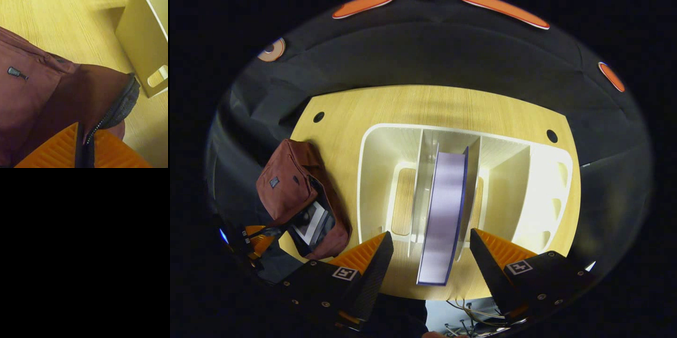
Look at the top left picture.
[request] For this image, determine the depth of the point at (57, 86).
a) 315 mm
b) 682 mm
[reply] a
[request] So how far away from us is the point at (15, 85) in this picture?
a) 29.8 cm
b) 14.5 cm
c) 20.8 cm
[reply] a
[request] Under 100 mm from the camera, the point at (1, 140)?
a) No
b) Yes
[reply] a
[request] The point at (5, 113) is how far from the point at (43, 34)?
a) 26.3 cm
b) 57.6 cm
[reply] a
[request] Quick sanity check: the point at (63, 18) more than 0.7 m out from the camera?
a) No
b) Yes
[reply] a
